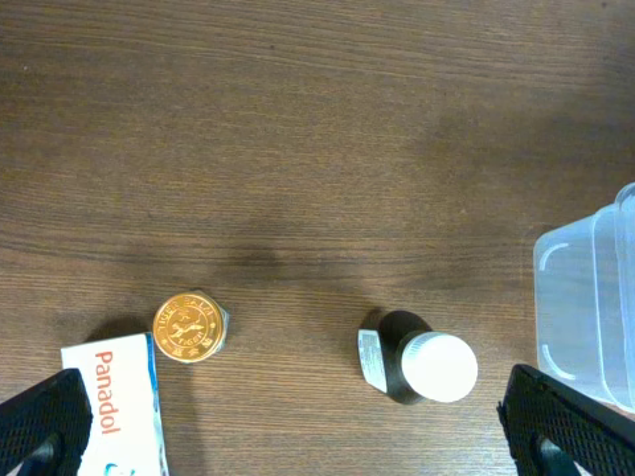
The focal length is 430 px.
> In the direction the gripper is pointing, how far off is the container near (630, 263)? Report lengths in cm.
Close to 12.3 cm.
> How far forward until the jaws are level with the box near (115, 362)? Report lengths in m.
I'd say 0.126 m.
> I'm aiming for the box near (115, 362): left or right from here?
The answer is left.
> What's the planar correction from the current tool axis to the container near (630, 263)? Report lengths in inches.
It's 6.8 in to the right and 1.5 in down in the gripper's frame.
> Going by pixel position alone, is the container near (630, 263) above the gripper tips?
Yes.
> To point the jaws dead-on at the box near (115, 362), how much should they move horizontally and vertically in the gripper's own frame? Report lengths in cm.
To center the box near (115, 362) on the tool axis, the gripper moves 11.0 cm to the left and 10.7 cm down.
